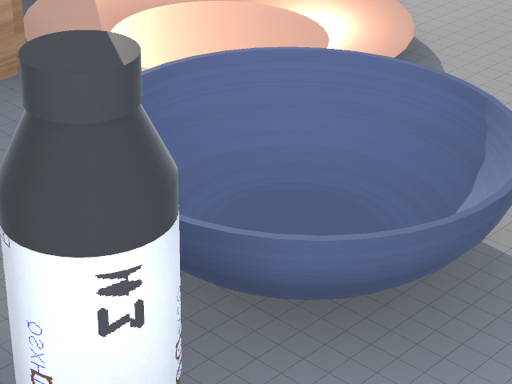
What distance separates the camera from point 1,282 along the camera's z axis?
1.270ft

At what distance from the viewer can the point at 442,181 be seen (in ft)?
1.401

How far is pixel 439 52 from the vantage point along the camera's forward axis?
0.590 metres

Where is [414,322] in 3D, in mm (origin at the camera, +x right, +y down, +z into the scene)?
(52, 43, 370)

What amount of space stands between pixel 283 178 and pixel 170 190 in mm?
168

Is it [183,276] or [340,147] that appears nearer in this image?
[183,276]

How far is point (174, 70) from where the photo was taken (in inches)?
17.53

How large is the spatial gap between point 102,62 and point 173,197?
41 mm

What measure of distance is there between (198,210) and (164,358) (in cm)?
12.7

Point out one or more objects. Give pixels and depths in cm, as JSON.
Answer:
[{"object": "bowl", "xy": [327, 168], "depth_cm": 45.3}]

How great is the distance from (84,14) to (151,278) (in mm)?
343

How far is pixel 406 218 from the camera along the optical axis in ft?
1.383

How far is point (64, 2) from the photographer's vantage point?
611 millimetres

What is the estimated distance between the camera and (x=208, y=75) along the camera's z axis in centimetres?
45.5

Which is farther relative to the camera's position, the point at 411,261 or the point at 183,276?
the point at 183,276

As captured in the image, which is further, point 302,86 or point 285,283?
point 302,86

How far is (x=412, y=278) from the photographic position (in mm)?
354

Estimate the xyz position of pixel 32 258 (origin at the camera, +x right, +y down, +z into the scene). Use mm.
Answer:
(-56, 17, 279)
